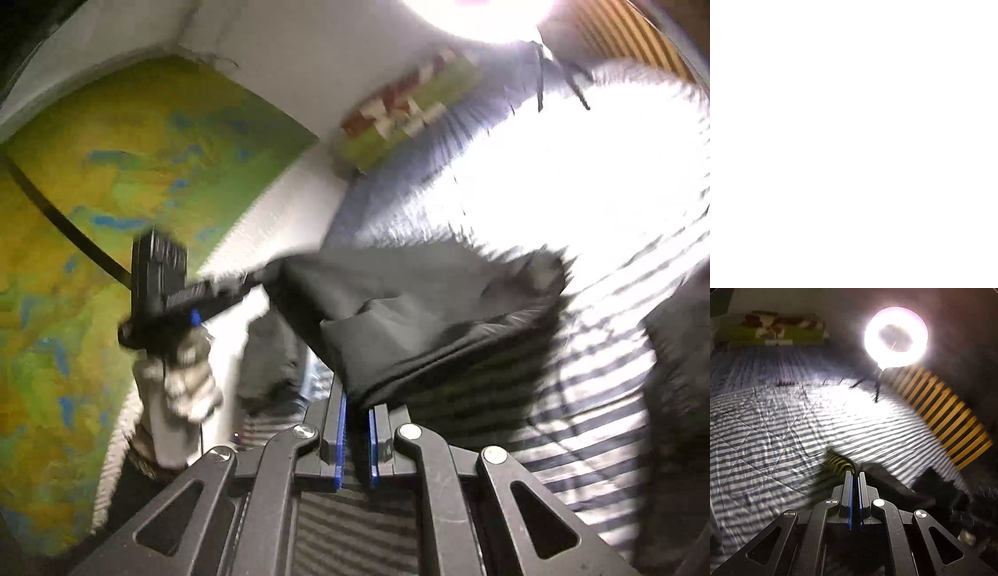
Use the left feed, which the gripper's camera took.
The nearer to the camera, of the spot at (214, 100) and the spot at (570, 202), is the spot at (570, 202).
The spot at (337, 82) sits 1268 mm from the camera.
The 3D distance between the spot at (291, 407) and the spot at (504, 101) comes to 993 mm.
